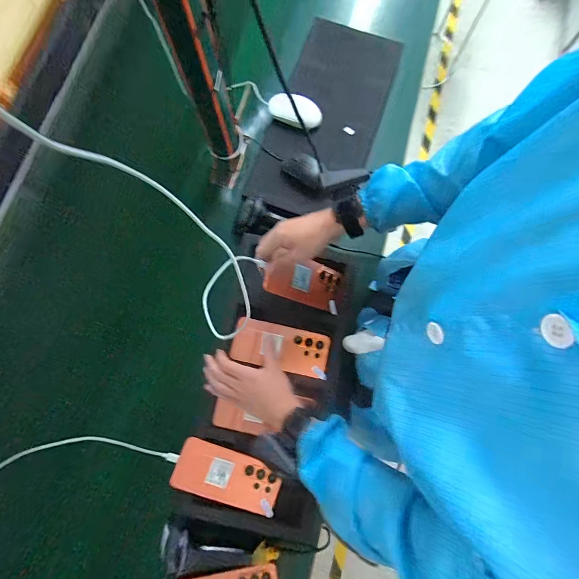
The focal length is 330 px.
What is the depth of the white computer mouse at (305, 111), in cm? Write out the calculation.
Edge pixels: (268, 101), (322, 121)
Real span across the view ≈ 12.3 cm
Span in pixels = √((322 - 268)² + (121 - 101)²) = 58 px
Depth = focal length · real span / span in pixels = 330 · 12.3 / 58 = 70.0 cm
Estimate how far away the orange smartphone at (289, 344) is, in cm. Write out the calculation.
Edge pixels: (233, 338), (328, 357)
Real span across the view ≈ 17.5 cm
Span in pixels = √((328 - 233)² + (357 - 338)²) = 97 px
Depth = focal length · real span / span in pixels = 330 · 17.5 / 97 = 59.5 cm
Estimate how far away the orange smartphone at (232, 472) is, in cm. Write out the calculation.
Edge pixels: (177, 460), (278, 494)
Real span across the view ≈ 17.4 cm
Span in pixels = √((278 - 177)² + (494 - 460)²) = 107 px
Depth = focal length · real span / span in pixels = 330 · 17.4 / 107 = 53.7 cm
